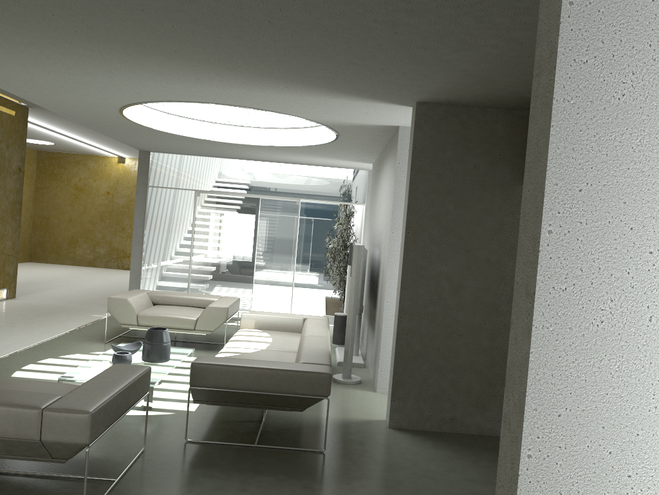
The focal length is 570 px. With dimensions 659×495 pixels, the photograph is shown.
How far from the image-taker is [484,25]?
2.94 meters

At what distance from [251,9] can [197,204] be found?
6.92 metres

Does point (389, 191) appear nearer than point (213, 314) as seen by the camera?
Yes

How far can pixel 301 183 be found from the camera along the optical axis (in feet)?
31.8

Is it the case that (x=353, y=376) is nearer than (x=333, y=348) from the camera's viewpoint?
Yes

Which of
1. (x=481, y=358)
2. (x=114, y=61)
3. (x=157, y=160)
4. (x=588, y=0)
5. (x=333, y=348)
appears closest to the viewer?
(x=588, y=0)

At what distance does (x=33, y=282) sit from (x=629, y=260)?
12.7 m

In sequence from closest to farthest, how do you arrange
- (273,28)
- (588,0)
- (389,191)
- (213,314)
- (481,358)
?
(588,0) → (273,28) → (481,358) → (389,191) → (213,314)

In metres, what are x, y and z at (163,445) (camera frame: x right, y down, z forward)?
(-1.16, 1.38, 3.98)

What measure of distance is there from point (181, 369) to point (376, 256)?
265 centimetres

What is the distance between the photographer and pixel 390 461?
13.2ft

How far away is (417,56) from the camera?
3527 millimetres

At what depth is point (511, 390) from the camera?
1906mm

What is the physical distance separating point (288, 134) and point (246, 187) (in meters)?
2.25

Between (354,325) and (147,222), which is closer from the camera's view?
(354,325)

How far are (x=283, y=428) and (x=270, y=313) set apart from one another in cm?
229

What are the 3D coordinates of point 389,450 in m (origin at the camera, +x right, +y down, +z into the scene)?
(0.44, 1.51, 4.23)

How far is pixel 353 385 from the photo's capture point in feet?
19.7

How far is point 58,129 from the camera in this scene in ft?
39.8

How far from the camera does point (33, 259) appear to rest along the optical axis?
16.8 metres

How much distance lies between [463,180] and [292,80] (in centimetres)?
161

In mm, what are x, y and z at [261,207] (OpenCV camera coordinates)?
(-1149, -681, 9658)

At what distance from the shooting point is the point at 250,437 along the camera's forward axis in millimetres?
4271
